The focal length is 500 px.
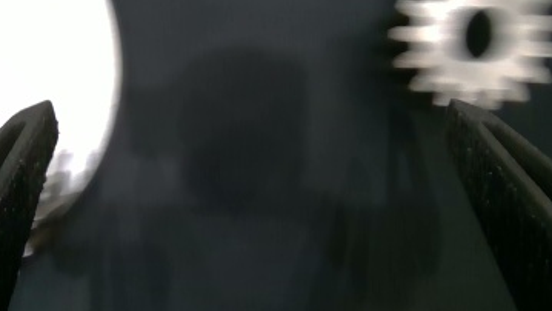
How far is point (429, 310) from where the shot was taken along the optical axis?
0.603ft

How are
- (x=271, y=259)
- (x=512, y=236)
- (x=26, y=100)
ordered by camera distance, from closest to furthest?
1. (x=512, y=236)
2. (x=26, y=100)
3. (x=271, y=259)

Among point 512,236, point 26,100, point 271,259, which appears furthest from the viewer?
point 271,259

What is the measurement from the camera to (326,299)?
0.590 ft

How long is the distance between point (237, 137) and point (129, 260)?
0.06 m

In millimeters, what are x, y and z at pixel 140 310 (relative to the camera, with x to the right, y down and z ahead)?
(-48, 55, 175)

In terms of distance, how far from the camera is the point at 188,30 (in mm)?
162

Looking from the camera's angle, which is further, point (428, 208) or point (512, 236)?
point (428, 208)

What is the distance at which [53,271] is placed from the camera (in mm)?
170

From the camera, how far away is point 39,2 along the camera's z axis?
151 millimetres

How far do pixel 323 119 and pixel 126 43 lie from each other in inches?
2.77

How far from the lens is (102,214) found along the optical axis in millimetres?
169

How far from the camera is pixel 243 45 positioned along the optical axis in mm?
165

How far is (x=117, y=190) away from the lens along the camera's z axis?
0.17 metres

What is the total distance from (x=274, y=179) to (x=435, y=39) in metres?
0.07

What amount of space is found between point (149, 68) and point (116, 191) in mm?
44

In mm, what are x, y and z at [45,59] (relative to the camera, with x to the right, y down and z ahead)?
(-75, -31, 153)

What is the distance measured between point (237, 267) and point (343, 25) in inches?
3.51

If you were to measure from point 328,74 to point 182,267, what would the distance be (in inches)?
3.26

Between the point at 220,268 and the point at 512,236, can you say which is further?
the point at 220,268

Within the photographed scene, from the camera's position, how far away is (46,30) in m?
0.15

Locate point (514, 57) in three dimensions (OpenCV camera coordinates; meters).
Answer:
(0.064, -0.027, 0.146)

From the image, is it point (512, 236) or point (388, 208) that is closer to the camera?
point (512, 236)
